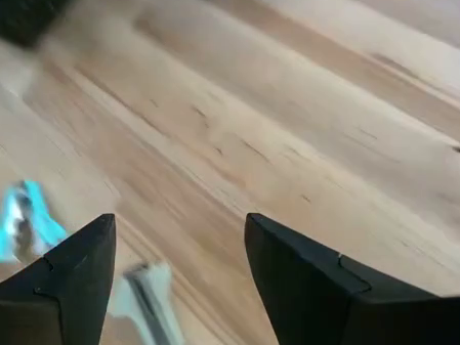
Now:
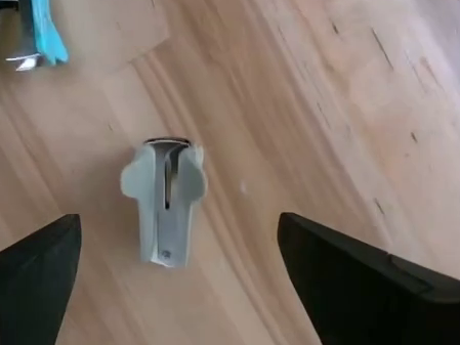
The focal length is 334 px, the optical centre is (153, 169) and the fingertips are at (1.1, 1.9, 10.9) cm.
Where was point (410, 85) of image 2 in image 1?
[285, 166]
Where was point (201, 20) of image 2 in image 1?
[138, 182]
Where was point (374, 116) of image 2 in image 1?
[270, 195]
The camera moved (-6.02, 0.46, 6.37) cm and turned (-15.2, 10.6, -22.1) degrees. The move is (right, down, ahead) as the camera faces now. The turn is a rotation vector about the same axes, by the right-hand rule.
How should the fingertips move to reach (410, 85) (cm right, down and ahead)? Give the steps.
Match in image 1: (285, 166)
Lens distortion: small
Corrected for the turn = (285, 166) rotated by (15.2, -10.6, 22.1) degrees = (229, 117)
Shift in x = 229 − 410 = -181 px
Pixels from centre = 229 − 153 = 76 px
Depth = (focal length × move right − pixels from centre × move ahead) / shift = (334 × (-6.02) − 76 × 6.37) / (-181) = (-2010.68 − 484.12) / (-181) = -2494.8 / (-181) = 13.8 cm
Right of the camera ≈ 10.8 cm
Down from the camera ≈ -3.6 cm
From the fingertips = (right, down, depth) − fingertips = (10.8, -3.6, 13.8) − (1.1, 1.9, 10.9) = (9.7, -5.5, 2.9) cm
Between the fingers? no
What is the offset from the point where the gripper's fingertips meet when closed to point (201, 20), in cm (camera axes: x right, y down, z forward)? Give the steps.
Match in image 1: (138, 182)
Lens distortion: small
Corrected for the turn = (138, 182) rotated by (15.2, -10.6, 22.1) degrees = (88, 74)
Shift in x = 88 − 201 = -113 px
Pixels from centre = 88 − 153 = -65 px
Depth = (focal length × move right − pixels from centre × move ahead) / shift = (334 × (-6.02) − (-65) × 6.37) / (-113) = (-2010.68 − (-414.05)) / (-113) = -1596.63 / (-113) = 14.1 cm
Right of the camera = (x − centre x) × depth / focal length = (201 − 153) × 14.1 / 334 = 2.0 cm
Down from the camera = (y − centre y) × depth / focal length = (20 − 169) × 14.1 / 334 = -6.3 cm
From the fingertips = (right, down, depth) − fingertips = (2.0, -6.3, 14.1) − (1.1, 1.9, 10.9) = (0.9, -8.2, 3.2) cm
Between the fingers? no
